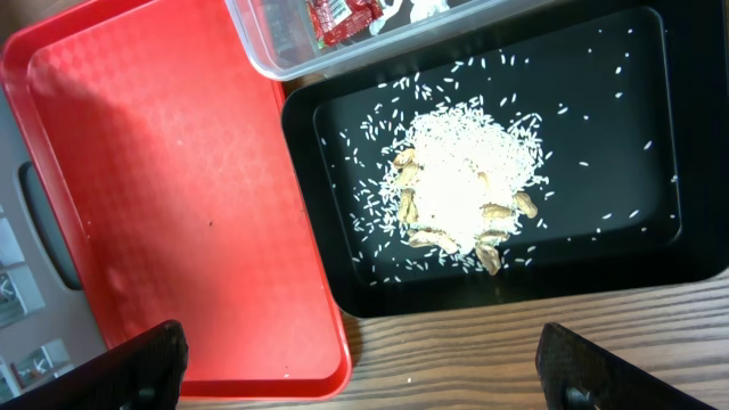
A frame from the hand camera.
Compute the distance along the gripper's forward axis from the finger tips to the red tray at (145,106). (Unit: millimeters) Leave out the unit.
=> 281
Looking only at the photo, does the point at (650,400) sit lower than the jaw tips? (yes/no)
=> yes
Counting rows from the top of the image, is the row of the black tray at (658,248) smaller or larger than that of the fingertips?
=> smaller
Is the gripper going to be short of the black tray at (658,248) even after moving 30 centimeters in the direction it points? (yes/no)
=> no
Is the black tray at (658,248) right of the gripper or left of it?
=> right
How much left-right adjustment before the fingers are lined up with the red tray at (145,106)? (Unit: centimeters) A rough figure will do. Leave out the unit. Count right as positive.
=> -21
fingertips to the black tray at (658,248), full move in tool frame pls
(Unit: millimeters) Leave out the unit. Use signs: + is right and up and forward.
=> 216, -69, 158
